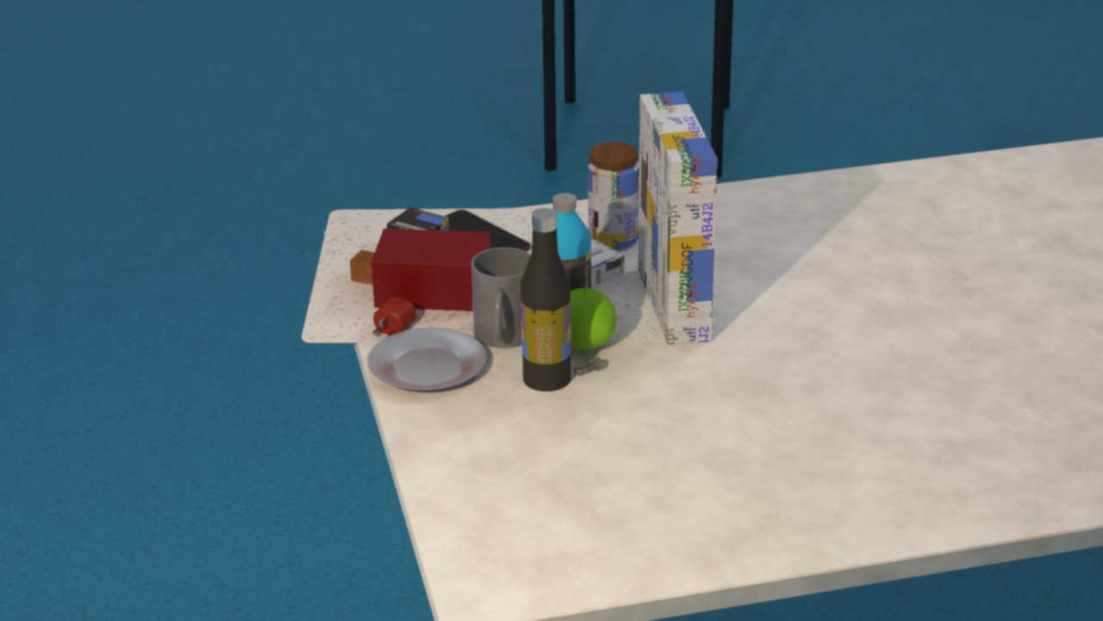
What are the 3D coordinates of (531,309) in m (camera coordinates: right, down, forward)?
(-0.024, -0.002, 2.333)

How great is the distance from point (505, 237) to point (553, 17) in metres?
1.648

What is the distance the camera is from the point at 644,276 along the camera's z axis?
2.607 metres

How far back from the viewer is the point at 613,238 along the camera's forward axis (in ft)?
8.798

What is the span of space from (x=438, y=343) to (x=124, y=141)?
2.365m

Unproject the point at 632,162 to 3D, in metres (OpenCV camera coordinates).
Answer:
(0.110, -0.201, 2.638)

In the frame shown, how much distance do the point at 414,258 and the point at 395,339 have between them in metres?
0.126

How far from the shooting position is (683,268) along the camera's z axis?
7.948 feet

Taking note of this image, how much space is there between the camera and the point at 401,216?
2.681 m

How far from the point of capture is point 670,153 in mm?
2366

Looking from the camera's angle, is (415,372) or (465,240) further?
(465,240)

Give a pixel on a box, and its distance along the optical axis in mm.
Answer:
(676, 216), 2384 mm

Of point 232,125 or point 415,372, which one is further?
point 232,125

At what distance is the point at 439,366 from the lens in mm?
2432

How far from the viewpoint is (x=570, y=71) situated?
473.7cm

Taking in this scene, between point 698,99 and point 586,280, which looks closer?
point 586,280

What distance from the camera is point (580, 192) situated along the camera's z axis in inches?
171.53

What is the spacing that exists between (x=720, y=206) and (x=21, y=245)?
1.945 metres

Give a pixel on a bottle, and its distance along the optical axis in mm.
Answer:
[545, 310], 2327 mm
